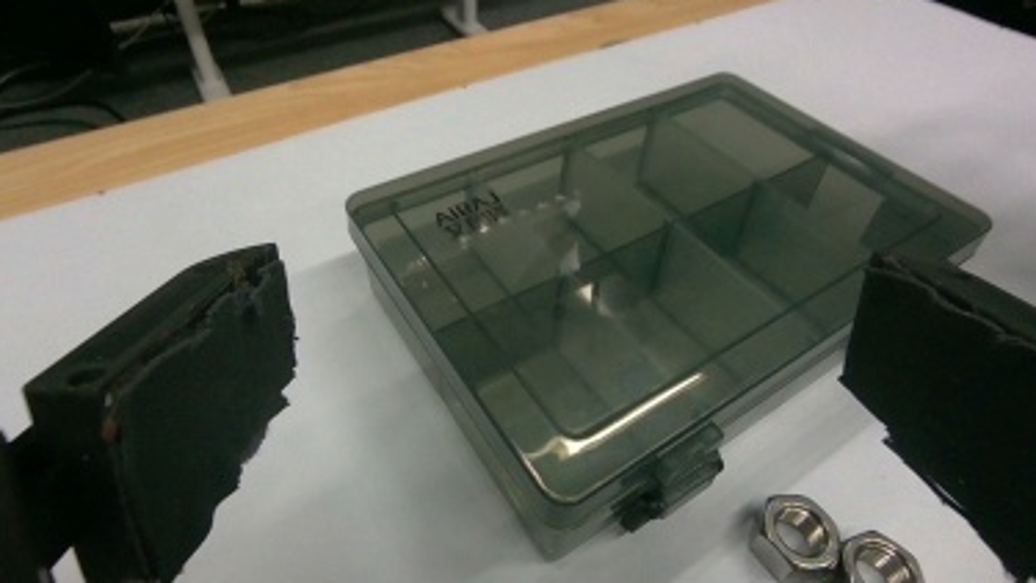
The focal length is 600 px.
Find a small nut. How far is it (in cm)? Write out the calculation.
Position in the image: (794, 534)
Edge pixels: (752, 538), (838, 538)
Span in pixels = 838 - 752 = 86 px
Physical span: about 2.3 cm
Distance from the camera = focal length * physical span / span in pixels = 600 * 2.3 / 86 = 16.0 cm
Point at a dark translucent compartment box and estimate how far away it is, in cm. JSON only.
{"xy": [614, 263], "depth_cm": 20.6}
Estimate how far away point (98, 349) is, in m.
0.063
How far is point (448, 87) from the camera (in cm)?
41.0
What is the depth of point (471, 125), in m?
0.336
